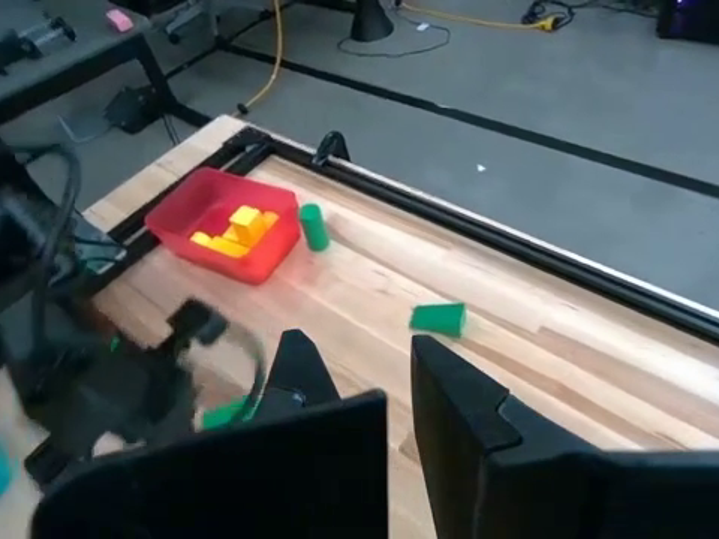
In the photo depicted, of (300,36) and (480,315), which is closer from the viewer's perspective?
(480,315)

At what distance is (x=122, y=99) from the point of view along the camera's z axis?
8.712 feet

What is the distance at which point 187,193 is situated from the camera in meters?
0.707

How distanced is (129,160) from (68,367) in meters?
2.421

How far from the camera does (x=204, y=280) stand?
0.665 m

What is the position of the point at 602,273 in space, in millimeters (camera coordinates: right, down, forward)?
(279, 4, 549)

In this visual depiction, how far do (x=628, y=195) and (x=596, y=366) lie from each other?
5.017ft

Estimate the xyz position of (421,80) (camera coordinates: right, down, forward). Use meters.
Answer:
(0.321, -0.974, 2.492)

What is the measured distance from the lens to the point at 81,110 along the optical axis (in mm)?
2804

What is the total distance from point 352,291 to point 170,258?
0.284 metres

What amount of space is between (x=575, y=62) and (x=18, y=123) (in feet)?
10.058

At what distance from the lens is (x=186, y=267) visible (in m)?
0.689

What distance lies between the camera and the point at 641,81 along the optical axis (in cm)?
221.0

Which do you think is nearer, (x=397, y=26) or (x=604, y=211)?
(x=604, y=211)

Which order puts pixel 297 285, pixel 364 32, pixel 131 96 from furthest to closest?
pixel 364 32
pixel 131 96
pixel 297 285

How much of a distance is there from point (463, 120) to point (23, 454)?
6.829 feet

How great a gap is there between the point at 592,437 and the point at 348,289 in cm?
31.4

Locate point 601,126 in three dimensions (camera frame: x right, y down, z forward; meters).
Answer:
(1.035, -0.612, 2.048)

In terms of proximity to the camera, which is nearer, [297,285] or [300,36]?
[297,285]

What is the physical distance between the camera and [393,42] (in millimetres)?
2804

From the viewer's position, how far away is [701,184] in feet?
5.733

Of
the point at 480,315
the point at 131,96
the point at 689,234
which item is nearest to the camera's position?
the point at 480,315

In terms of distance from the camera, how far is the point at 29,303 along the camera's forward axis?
0.277 metres
